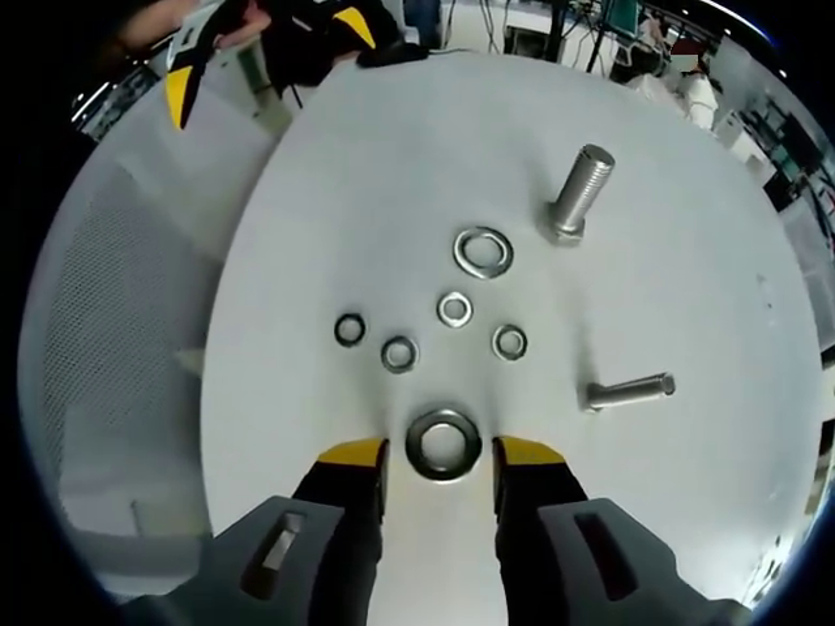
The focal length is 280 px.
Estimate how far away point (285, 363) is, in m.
0.138
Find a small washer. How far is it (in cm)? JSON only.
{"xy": [453, 296], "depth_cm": 14.7}
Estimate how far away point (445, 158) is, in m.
0.186
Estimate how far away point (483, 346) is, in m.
0.138
